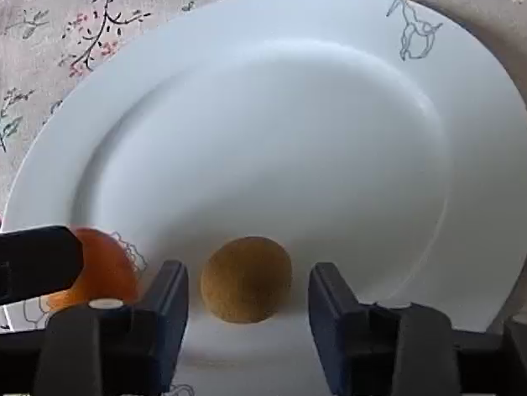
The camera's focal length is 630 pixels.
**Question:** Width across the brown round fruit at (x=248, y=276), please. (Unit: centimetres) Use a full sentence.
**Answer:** The brown round fruit at (x=248, y=276) measures 2.8 cm across.

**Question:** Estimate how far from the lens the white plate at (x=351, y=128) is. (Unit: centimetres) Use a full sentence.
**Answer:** The white plate at (x=351, y=128) appears at a camera distance of 23.8 cm.

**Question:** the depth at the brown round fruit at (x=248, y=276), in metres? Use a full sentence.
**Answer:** Relative to the camera, the brown round fruit at (x=248, y=276) sits at a depth of 0.182 m.

